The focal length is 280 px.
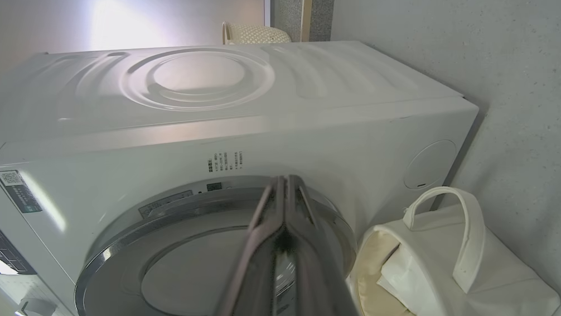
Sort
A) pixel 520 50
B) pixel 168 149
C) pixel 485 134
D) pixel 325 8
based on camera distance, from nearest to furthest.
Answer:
1. pixel 168 149
2. pixel 520 50
3. pixel 485 134
4. pixel 325 8

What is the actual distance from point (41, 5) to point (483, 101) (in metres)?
1.264

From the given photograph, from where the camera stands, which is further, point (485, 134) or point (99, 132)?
point (485, 134)

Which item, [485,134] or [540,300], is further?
[485,134]

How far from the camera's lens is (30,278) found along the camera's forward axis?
0.373m

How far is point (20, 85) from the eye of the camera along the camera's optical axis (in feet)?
1.330

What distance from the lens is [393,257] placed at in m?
0.525

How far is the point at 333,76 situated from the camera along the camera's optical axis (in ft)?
1.594

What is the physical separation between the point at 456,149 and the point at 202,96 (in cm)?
41.5

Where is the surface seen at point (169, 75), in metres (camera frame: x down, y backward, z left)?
(-0.138, -0.454, 0.186)

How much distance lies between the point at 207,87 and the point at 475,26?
43.6 cm

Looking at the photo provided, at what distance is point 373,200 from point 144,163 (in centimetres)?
34.9

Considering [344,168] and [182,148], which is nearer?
[182,148]

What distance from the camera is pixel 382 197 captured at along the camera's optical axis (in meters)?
0.462

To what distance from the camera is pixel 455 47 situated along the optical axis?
17.75 inches

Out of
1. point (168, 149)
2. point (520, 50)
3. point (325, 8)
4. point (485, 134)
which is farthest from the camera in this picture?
point (325, 8)

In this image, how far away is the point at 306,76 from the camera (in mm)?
482

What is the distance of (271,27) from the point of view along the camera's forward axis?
0.899 meters

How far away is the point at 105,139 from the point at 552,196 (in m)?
0.565

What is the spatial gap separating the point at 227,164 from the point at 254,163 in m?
0.033

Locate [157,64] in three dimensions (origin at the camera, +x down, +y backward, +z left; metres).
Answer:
(-0.168, -0.487, 0.221)

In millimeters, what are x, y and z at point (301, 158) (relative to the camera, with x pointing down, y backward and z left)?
(0, -364, -28)

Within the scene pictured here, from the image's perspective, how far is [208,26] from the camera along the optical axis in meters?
1.018
